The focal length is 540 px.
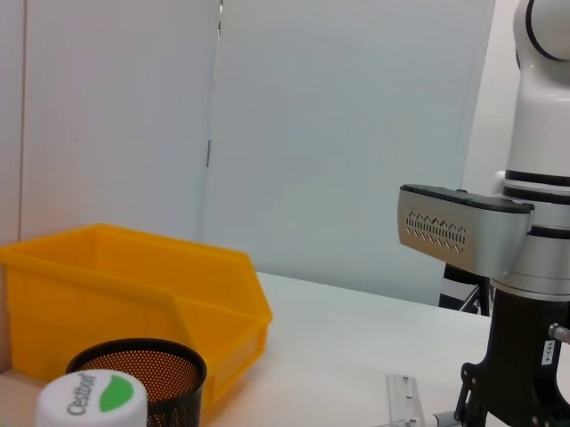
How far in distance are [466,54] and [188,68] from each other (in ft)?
1.293

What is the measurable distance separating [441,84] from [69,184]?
1.726 ft

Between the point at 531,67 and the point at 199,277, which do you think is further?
the point at 199,277

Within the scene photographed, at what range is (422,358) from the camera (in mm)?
627

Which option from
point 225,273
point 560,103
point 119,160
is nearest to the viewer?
point 560,103

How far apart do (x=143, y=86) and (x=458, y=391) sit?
501 millimetres

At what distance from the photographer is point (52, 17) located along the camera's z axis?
19.94 inches

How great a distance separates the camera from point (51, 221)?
1.814 ft

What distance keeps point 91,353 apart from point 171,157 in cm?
46.1

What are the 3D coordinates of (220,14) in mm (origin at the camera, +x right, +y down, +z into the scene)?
(-89, -309, 836)

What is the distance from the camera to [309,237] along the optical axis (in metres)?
0.881

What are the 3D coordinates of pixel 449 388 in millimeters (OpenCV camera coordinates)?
(175, 178, 563)

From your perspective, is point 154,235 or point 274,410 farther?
point 154,235

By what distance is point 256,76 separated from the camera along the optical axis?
84.5 centimetres

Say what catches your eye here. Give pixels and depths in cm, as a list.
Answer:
- bin (134,294): 43.0 cm

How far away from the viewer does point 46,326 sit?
47.7cm

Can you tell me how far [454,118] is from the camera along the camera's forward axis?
79.3 cm

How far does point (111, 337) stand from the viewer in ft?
1.477
